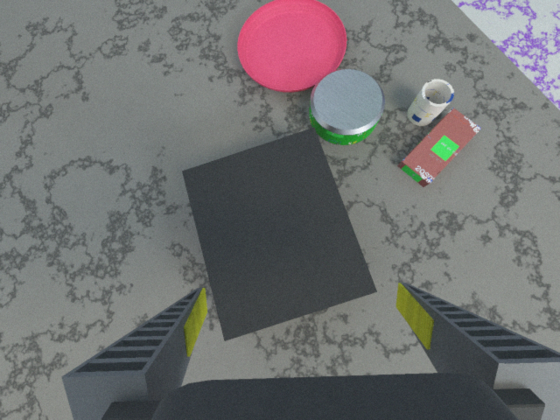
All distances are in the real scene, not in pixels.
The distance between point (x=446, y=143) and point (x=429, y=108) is 1.8 inches.
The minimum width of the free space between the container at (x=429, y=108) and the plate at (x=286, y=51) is 4.0 inches.
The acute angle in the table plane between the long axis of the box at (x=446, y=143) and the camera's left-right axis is 45°.
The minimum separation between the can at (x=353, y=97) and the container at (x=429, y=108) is 1.4 inches.
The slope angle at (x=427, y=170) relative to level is 0°.
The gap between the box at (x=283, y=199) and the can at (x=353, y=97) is 0.8 inches.
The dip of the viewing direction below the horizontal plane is 78°.
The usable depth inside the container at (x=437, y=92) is 1.6 inches.
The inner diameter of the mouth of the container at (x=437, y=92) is 1.1 inches.
